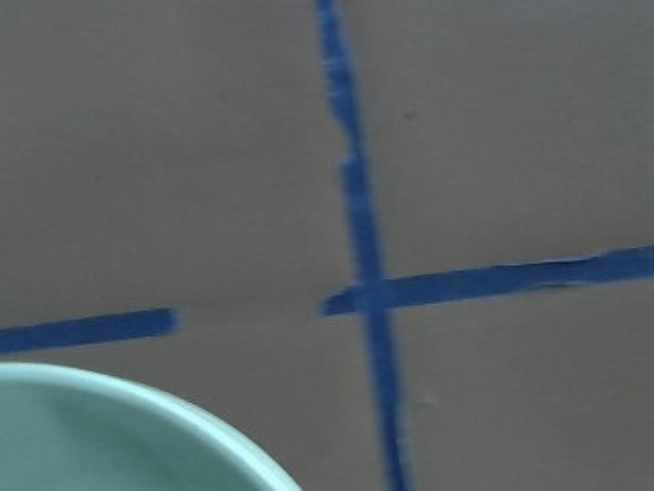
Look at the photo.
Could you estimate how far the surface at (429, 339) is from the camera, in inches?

10.4

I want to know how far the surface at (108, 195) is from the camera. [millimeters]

291

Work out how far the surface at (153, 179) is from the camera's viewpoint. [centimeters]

28.7

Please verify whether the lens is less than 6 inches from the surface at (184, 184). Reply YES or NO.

NO

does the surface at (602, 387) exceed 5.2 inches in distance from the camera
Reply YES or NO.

YES

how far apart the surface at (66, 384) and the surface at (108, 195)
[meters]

0.119

